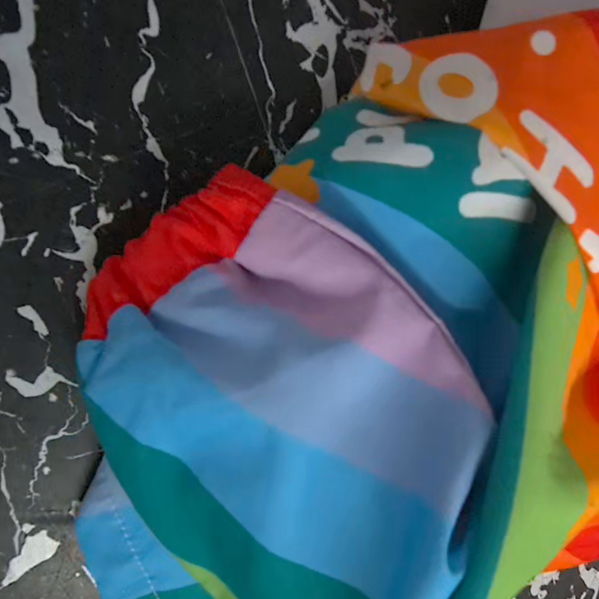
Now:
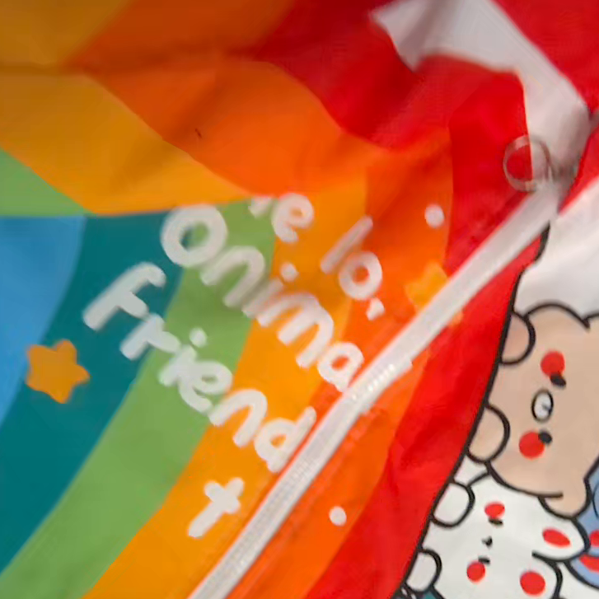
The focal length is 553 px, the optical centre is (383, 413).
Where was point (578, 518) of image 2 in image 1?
moved
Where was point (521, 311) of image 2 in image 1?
hidden
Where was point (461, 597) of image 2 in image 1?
hidden
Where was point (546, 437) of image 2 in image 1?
moved
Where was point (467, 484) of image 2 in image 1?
hidden
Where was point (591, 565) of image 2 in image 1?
moved
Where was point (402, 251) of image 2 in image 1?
moved
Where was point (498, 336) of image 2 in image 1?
moved
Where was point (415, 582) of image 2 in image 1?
hidden
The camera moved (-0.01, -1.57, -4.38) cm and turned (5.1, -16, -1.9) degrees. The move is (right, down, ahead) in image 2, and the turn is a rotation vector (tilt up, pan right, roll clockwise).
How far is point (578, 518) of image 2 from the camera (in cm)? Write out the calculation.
In image 1: it moved, so can't triangulate
Estimated depth ≈ 27.1 cm
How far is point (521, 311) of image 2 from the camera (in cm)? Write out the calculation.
In image 1: hidden, so can't triangulate
Estimated depth ≈ 25.3 cm
